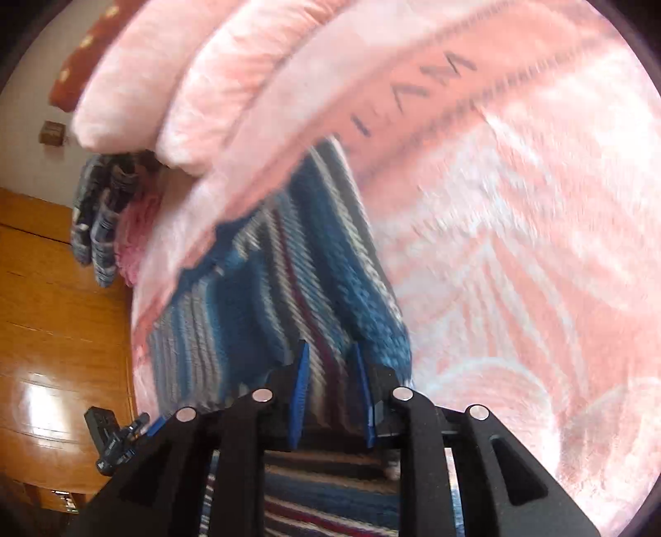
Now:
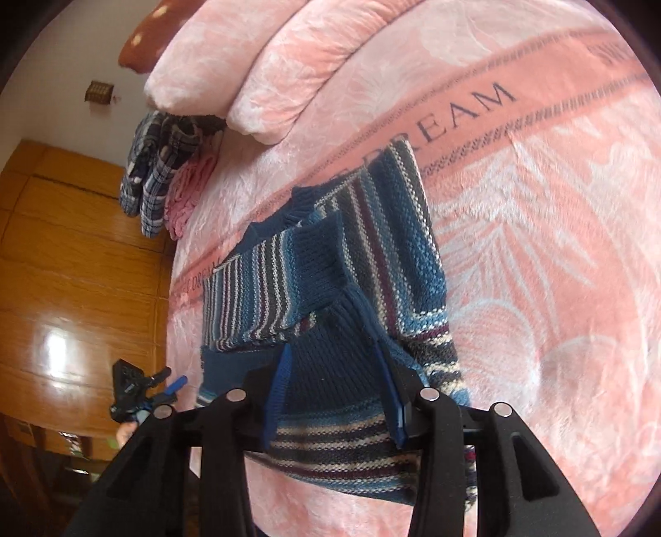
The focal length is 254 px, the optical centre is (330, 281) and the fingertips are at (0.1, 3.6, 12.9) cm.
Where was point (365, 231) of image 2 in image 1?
[287, 274]
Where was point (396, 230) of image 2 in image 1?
[322, 270]
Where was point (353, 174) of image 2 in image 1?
[271, 195]
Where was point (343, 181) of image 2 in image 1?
[261, 206]
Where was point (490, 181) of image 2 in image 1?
[461, 175]
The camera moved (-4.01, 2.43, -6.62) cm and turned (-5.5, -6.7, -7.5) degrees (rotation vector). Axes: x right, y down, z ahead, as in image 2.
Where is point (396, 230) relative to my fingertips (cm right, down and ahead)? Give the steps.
Same point in image 1: (322, 270)
Lens distortion: too large to triangulate
Depth ≈ 20.3 cm
Right of the camera ≈ 5.5 cm
Down from the camera ≈ -4.2 cm
Offset = (right, down, depth) - fingertips = (5.5, -4.2, 20.3) - (0.1, 3.6, 12.9) = (5.4, -7.8, 7.4) cm
Between the fingers? no
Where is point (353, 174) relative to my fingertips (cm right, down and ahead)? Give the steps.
Same point in image 1: (271, 195)
Lens distortion: too large to triangulate
Depth ≈ 27.3 cm
Right of the camera ≈ 2.7 cm
Down from the camera ≈ -12.3 cm
Offset = (right, down, depth) - fingertips = (2.7, -12.3, 27.3) - (0.1, 3.6, 12.9) = (2.6, -15.9, 14.4) cm
Between the fingers? no
